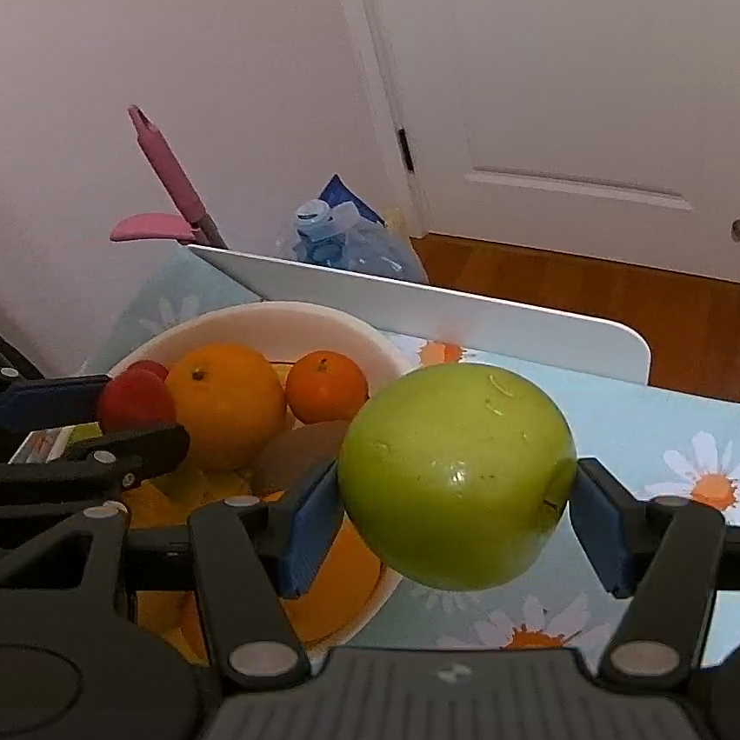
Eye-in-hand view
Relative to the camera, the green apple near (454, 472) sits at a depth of 11.3 centimetres.
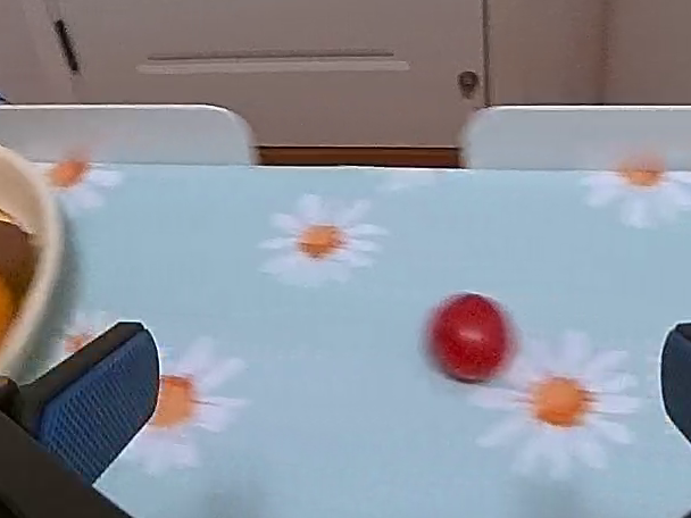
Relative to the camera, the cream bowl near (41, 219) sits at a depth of 36.5 centimetres.
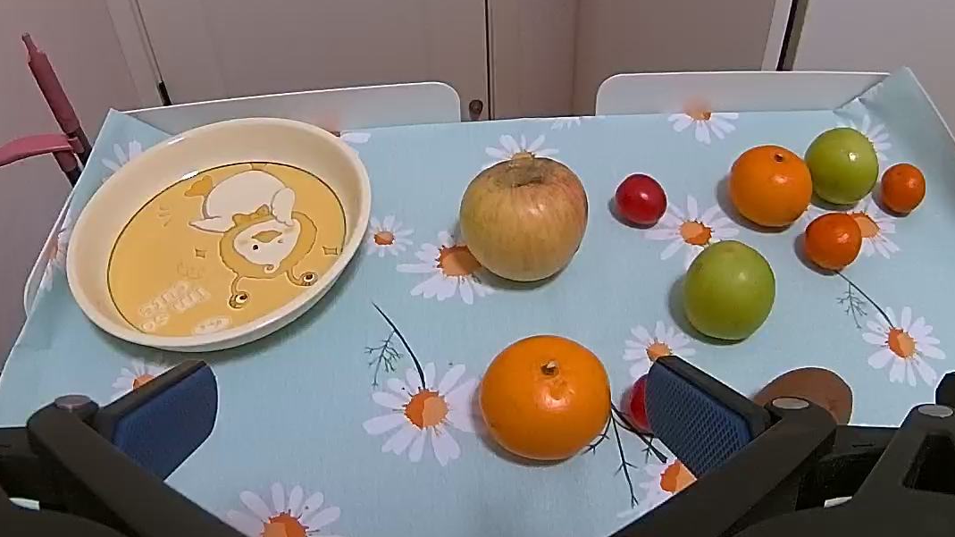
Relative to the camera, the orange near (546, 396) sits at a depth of 28.9 centimetres.
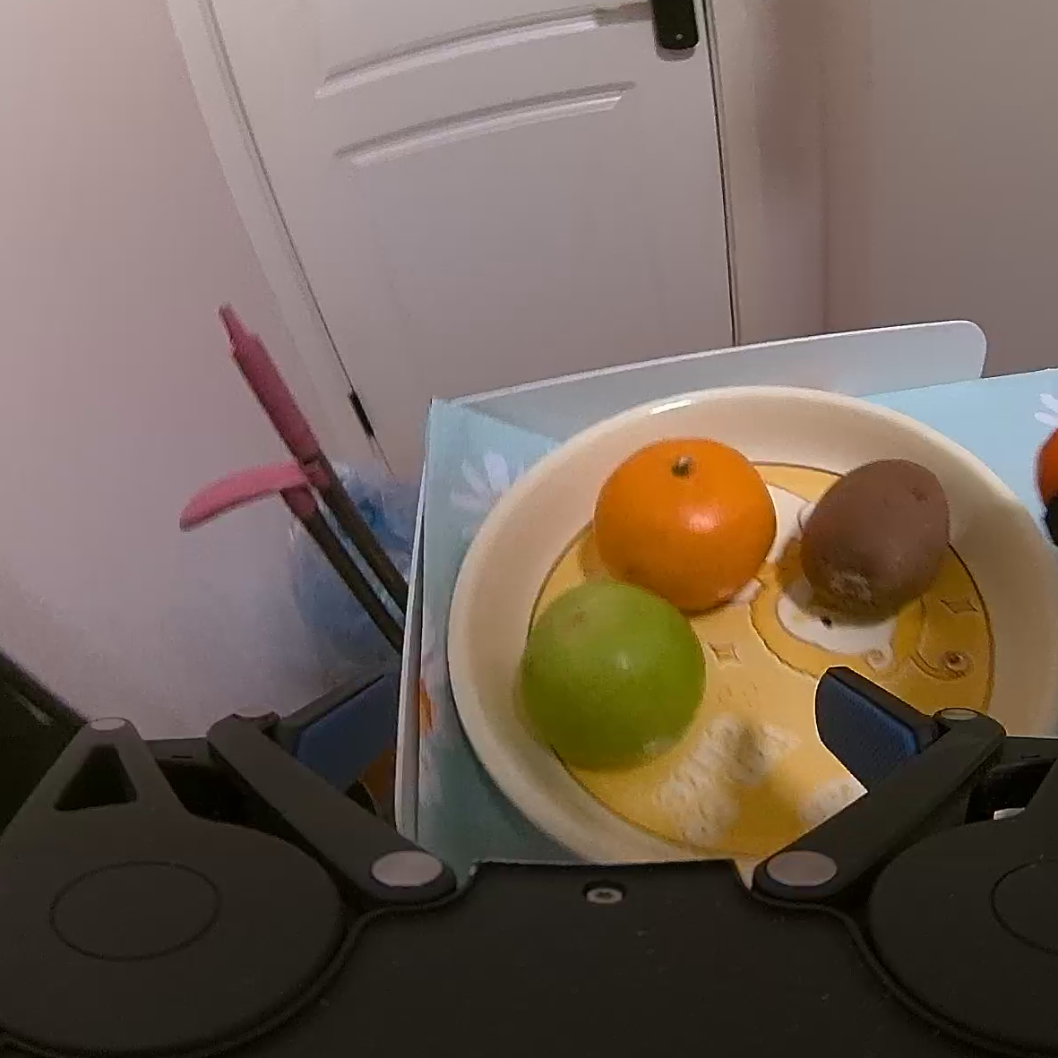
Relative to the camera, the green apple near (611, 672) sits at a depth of 17.6 centimetres.
